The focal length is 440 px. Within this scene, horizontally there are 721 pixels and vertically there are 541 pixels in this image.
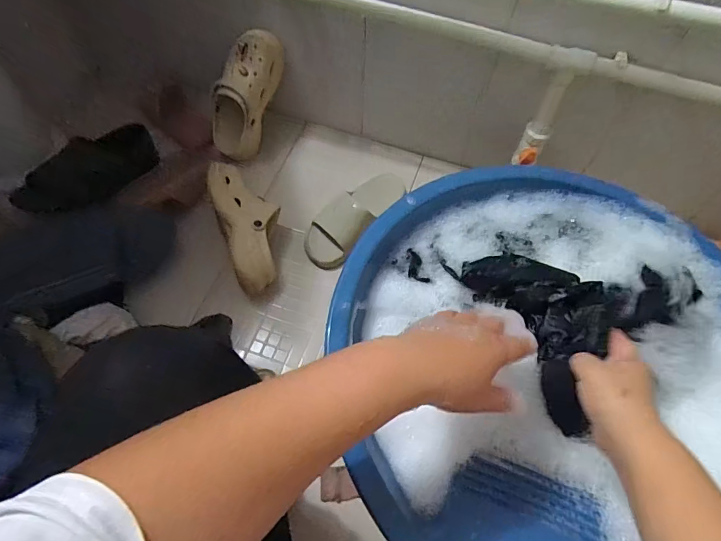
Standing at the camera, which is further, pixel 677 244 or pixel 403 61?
pixel 403 61

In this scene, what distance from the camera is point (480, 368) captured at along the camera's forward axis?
31.0cm

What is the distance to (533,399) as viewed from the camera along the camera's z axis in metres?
0.44

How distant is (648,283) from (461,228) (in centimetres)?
21.5

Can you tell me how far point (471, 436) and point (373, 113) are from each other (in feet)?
2.57

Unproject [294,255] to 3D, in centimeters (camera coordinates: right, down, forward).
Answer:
(-13.5, -3.1, 89.1)

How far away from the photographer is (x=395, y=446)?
421mm

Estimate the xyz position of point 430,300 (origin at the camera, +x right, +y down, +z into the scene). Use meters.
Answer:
(0.077, 0.033, 0.487)

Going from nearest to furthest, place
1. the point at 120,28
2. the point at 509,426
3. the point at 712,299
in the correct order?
the point at 509,426 → the point at 712,299 → the point at 120,28

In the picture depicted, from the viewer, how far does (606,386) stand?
36.7 centimetres

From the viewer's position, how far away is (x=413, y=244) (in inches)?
20.43

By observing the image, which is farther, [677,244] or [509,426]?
[677,244]

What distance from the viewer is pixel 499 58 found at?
77.6cm

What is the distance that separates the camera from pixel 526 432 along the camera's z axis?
435 mm

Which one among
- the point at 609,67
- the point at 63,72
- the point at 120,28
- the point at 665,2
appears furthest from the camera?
the point at 120,28

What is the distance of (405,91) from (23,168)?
736 mm

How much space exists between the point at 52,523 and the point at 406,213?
1.324 ft

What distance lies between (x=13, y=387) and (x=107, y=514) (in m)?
0.54

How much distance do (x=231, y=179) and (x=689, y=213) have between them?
0.94 m

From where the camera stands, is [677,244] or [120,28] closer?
[677,244]

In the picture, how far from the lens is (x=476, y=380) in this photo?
0.31 m

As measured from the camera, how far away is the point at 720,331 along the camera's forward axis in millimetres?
492

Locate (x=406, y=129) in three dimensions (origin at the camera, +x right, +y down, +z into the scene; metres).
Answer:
(0.108, -0.328, 1.020)
